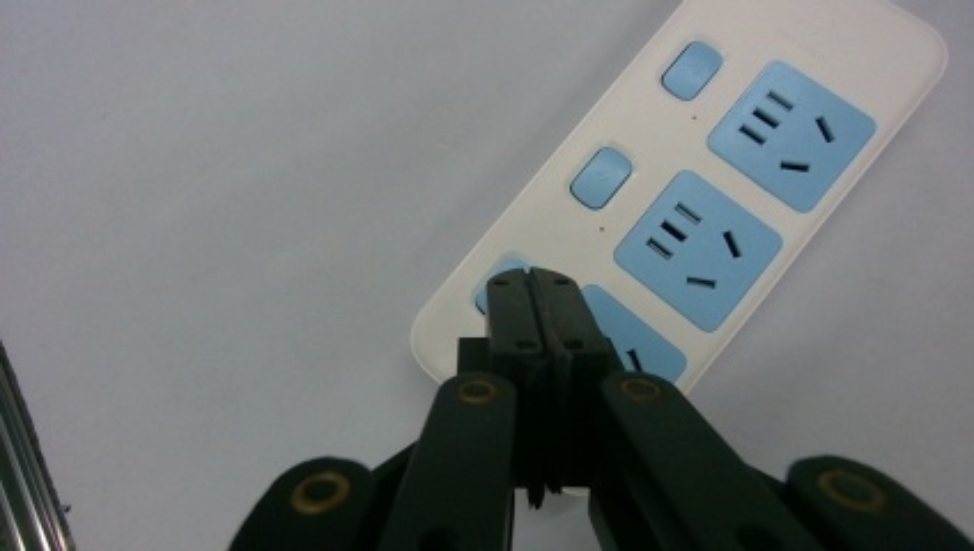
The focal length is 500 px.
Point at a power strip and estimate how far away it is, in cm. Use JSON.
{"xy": [694, 180], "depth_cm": 14.1}
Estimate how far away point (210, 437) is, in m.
0.17
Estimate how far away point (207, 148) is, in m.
0.19
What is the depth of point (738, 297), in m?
0.14
